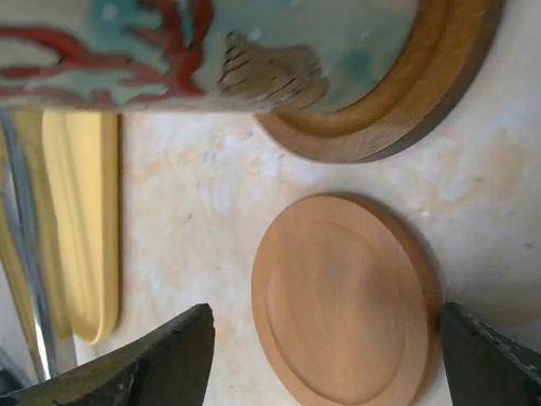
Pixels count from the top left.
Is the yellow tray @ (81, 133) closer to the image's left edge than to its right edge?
Yes.
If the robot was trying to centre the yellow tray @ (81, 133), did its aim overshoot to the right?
Yes.
